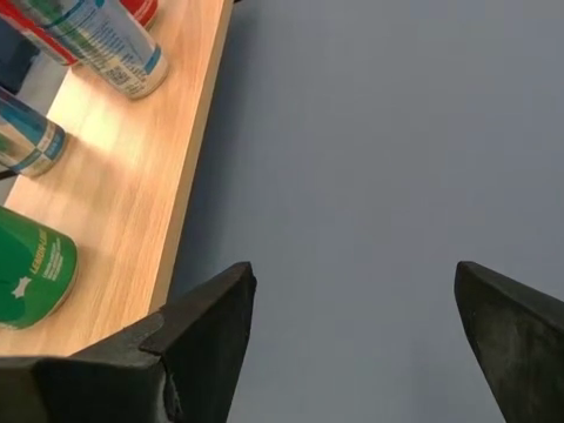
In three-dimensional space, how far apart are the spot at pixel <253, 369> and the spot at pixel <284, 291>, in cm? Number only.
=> 4.8
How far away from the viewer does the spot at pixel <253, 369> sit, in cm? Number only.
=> 21.9
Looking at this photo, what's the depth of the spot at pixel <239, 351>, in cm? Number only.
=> 9.4
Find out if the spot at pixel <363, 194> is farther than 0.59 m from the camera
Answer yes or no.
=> No.
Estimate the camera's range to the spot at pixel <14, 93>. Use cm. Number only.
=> 292.7
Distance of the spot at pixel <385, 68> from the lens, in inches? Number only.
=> 11.4
